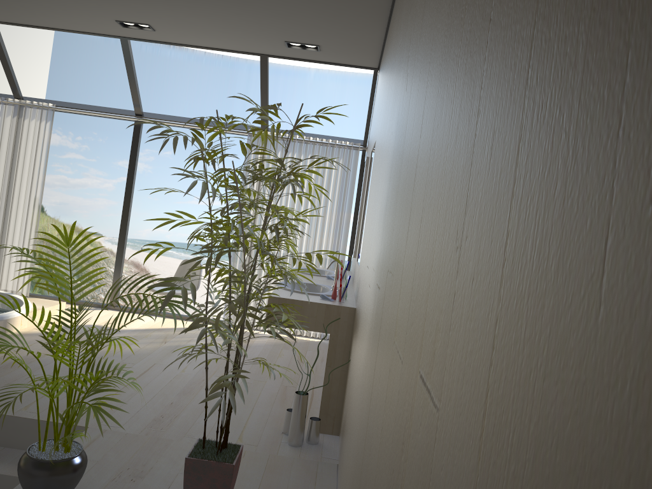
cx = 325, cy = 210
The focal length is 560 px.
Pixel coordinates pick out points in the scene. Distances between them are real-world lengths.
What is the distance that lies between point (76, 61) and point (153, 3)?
1183 cm

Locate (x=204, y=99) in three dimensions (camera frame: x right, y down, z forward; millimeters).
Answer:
(-3480, -3185, 16170)

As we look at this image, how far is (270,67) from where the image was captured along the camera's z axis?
53.8ft

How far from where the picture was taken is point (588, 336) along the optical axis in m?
0.30

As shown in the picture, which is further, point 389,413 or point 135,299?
point 135,299

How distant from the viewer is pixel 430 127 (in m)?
1.06

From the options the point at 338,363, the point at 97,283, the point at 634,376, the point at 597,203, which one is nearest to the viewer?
the point at 634,376

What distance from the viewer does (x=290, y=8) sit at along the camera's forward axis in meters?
4.08

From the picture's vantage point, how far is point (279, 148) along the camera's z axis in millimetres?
5928

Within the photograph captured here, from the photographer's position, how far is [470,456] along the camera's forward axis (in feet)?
1.63

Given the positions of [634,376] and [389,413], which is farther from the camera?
[389,413]

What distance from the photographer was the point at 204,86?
1616 cm

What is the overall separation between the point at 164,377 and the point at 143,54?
13.4 metres

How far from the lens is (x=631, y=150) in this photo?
0.28m

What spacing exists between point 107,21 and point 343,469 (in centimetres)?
431

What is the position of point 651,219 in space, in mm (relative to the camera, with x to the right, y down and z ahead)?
(148, 4, 255)

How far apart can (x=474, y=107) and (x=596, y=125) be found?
1.20 feet

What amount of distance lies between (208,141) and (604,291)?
6.60ft

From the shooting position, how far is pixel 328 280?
4667mm

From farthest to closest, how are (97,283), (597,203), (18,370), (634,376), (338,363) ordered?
(97,283), (18,370), (338,363), (597,203), (634,376)

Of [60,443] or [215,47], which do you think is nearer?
[60,443]

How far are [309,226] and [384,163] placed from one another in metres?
3.51

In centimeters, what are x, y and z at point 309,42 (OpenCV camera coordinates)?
(-14, -144, 484)
